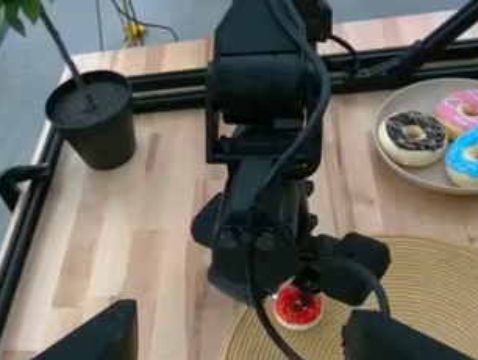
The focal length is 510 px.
The width across the chocolate donut seen at (411, 132) works out to 8 cm.
The distance between the camera and the chocolate donut seen at (411, 132) comes out to 62 cm.
The white plate seen at (419, 97) lies at roughly 66 cm from the camera.
The estimated distance from the chocolate donut seen at (411, 132) to the white plate seen at (419, 97) is 7 cm.
